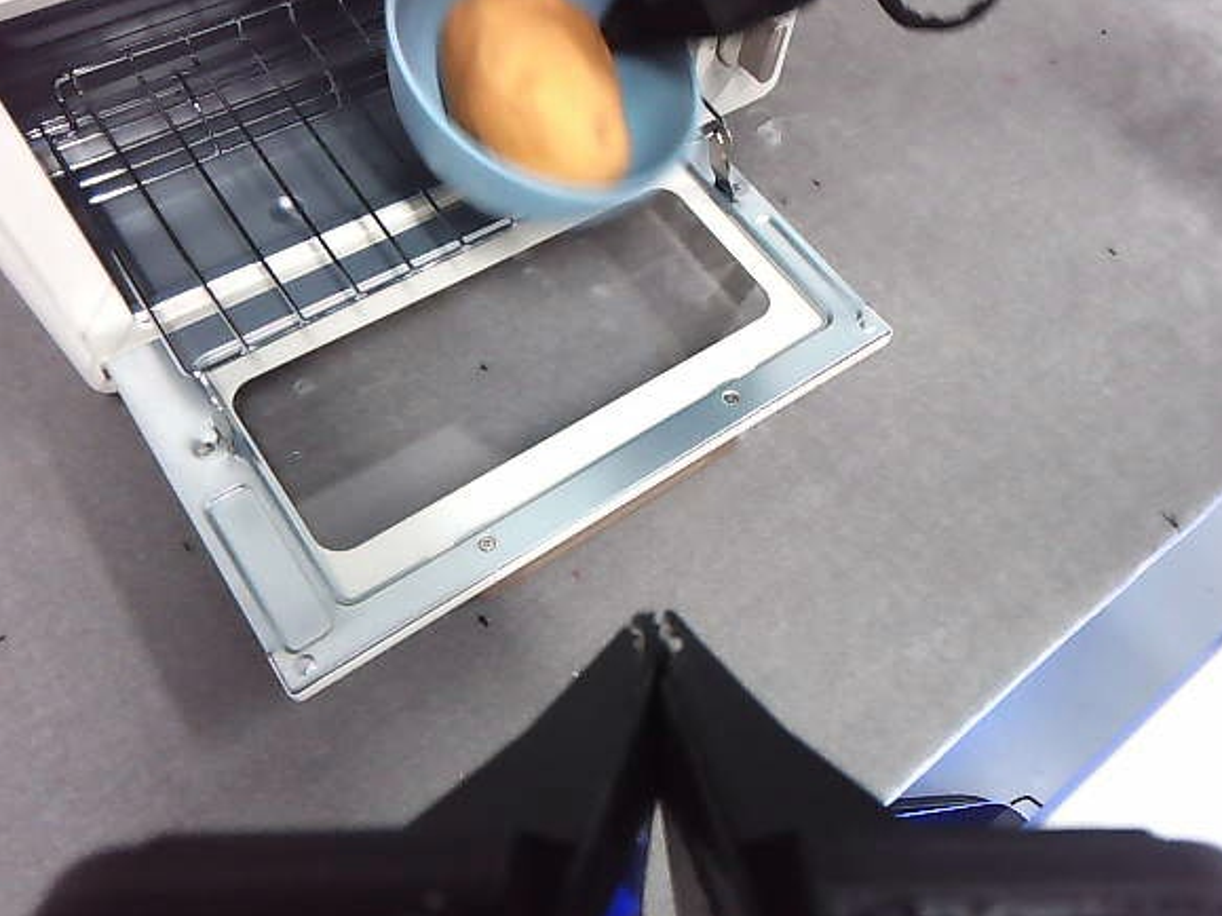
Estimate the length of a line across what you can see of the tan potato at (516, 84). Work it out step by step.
True span ≈ 6.9 cm
Endpoints: (445, 99), (615, 65)
Span in pixels = √((615 - 445)² + (99 - 65)²) = 173 px
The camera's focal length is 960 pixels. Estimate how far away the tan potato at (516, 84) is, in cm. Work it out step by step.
Distance = focal length · true span / span in pixels = 960 · 6.9 / 173 = 38.3 cm
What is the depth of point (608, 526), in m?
0.42
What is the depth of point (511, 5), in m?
0.36
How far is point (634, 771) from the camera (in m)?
0.10
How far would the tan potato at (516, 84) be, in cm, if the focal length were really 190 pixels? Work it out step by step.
Distance = focal length · true span / span in pixels = 190 · 6.9 / 173 = 7.6 cm
